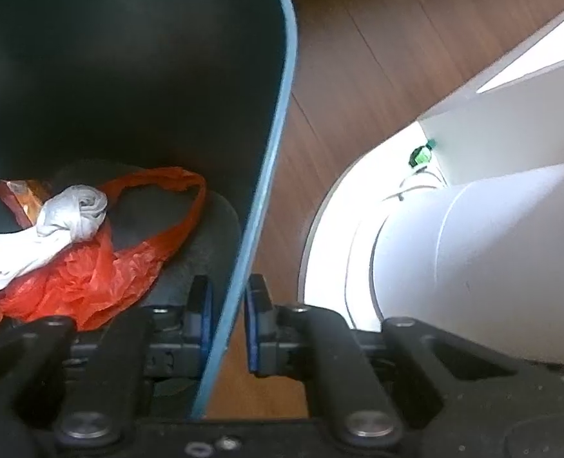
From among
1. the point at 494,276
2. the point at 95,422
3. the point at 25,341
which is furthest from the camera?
the point at 494,276

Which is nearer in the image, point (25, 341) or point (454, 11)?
point (25, 341)

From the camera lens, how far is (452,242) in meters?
0.341

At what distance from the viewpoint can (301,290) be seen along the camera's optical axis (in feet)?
1.318

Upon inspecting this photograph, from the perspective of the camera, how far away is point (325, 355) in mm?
83

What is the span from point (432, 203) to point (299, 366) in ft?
1.062

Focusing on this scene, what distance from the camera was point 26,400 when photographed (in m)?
0.062

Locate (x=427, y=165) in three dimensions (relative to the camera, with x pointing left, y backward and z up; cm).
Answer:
(-14.7, -46.5, 6.1)

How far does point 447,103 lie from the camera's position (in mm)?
471

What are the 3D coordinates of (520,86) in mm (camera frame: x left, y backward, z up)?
(-211, -366, 116)

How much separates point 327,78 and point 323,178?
9.3 cm

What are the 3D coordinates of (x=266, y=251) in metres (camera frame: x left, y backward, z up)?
(0.012, -0.392, -0.018)

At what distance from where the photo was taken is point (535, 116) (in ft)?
1.188

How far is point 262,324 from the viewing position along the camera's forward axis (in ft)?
0.337

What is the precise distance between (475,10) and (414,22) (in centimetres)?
13.3

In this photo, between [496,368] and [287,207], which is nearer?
[496,368]

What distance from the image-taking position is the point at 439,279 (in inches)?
13.73

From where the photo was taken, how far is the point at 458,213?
1.153 feet

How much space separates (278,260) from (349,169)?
0.106 meters

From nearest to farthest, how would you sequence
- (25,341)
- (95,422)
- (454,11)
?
1. (95,422)
2. (25,341)
3. (454,11)

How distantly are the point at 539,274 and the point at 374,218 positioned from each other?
188 mm

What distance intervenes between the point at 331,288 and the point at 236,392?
0.392 ft

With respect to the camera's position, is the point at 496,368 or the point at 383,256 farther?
the point at 383,256
